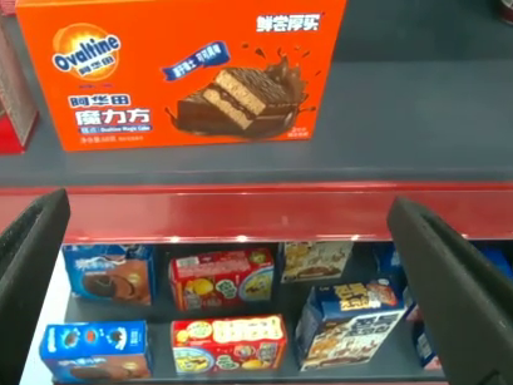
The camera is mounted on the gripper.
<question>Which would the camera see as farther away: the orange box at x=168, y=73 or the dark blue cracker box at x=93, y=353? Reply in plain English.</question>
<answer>The dark blue cracker box is the farther one.</answer>
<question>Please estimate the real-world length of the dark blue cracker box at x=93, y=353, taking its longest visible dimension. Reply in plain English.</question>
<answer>Looks like 4.8 in.</answer>
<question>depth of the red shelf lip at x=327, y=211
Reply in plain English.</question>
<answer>About 9.6 in from the camera.</answer>
